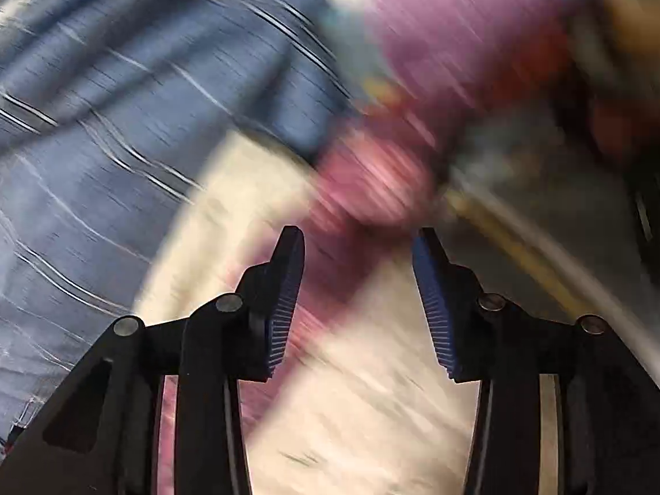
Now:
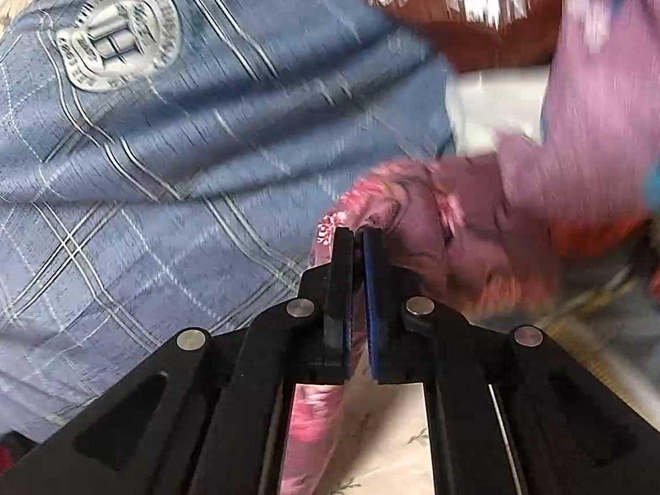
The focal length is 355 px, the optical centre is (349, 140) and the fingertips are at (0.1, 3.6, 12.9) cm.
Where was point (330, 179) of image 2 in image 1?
[192, 68]
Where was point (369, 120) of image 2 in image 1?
out of view
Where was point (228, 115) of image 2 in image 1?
[76, 26]
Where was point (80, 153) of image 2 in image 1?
out of view
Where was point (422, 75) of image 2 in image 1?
out of view
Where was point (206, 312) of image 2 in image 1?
[106, 241]
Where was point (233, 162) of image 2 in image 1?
[92, 72]
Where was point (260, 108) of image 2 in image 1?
[106, 9]
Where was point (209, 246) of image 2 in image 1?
[91, 168]
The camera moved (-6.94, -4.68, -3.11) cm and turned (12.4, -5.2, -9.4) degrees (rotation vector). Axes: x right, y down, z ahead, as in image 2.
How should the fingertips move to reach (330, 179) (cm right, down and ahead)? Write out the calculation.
In image 1: (192, 68)
Lens distortion: too large to triangulate
Depth by eye ≈ 27.3 cm
Right of the camera = (x − centre x) × depth ÷ focal length = (330 − 349) × 27.3 ÷ 355 = -1.5 cm
Down from the camera = (y − centre y) × depth ÷ focal length = (179 − 140) × 27.3 ÷ 355 = 3.0 cm
From the fingertips = (right, down, depth) − fingertips = (-1.5, 3.0, 27.3) − (0.1, 3.6, 12.9) = (-1.6, -0.6, 14.4) cm
Between the fingers? no
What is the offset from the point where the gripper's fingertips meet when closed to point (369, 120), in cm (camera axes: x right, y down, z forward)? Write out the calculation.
In image 1: out of view, so can't triangulate
Depth by eye ≈ 27.9 cm
Right of the camera = (x − centre x) × depth ÷ focal length = (369 − 349) × 27.9 ÷ 355 = 1.6 cm
Down from the camera = (y − centre y) × depth ÷ focal length = (120 − 140) × 27.9 ÷ 355 = -1.6 cm
From the fingertips = (right, down, depth) − fingertips = (1.6, -1.6, 27.9) − (0.1, 3.6, 12.9) = (1.5, -5.2, 15.0) cm
Between the fingers? no
